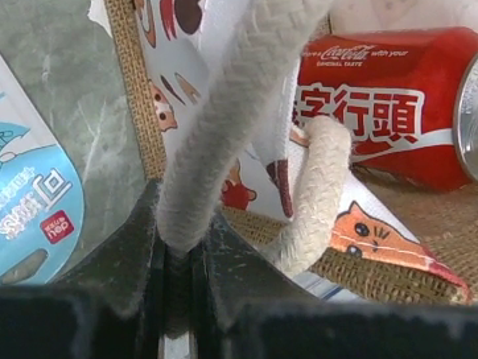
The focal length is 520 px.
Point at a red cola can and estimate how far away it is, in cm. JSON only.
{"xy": [435, 104], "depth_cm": 18.4}
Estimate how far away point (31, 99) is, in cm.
21.3
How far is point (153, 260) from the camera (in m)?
0.085
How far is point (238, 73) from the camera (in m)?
0.074
